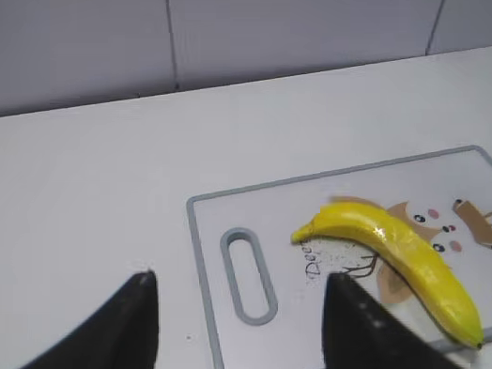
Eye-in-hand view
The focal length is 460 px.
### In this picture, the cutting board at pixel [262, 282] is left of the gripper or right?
right

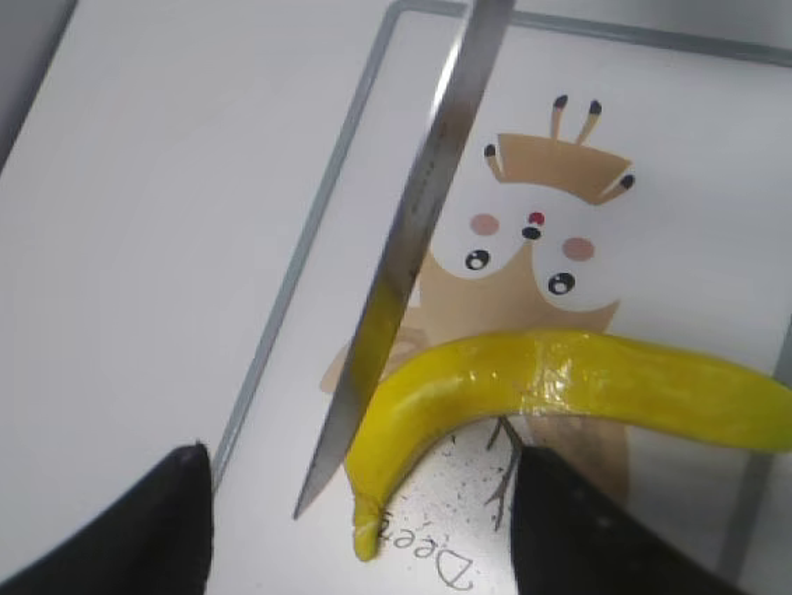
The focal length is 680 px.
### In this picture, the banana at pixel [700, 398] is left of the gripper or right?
right

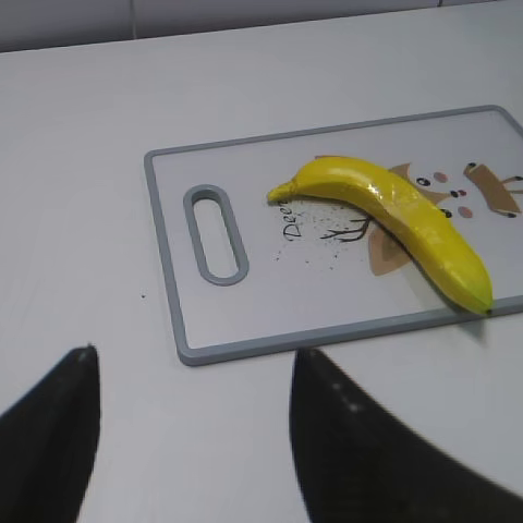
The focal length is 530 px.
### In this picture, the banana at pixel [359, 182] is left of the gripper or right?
right

